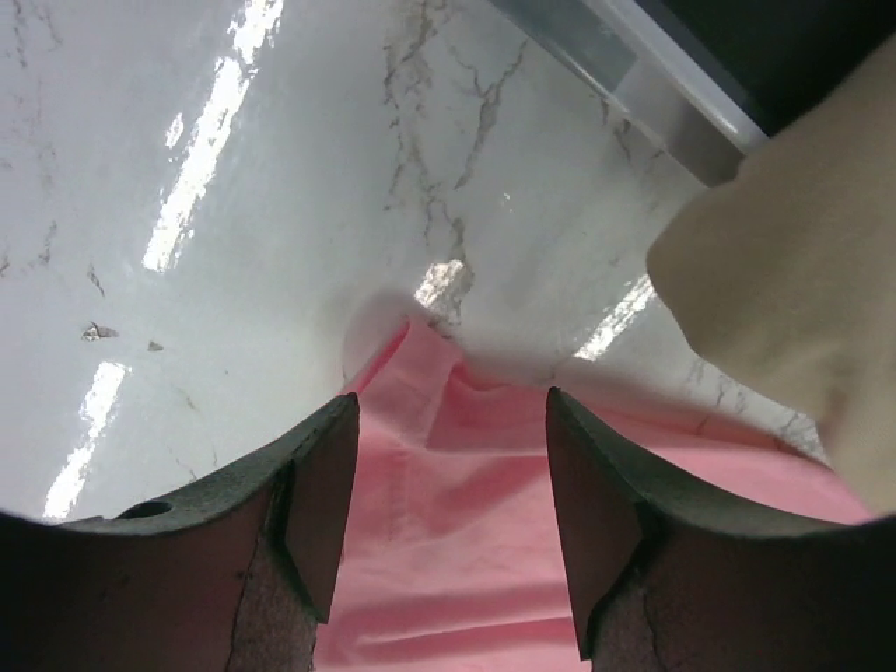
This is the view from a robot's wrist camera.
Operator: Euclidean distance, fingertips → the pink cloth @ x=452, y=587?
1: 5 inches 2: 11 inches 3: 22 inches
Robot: 1
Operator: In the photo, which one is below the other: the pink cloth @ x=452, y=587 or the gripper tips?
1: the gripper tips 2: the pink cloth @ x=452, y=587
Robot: 2
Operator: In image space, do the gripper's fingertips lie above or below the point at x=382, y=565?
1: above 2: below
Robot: 1
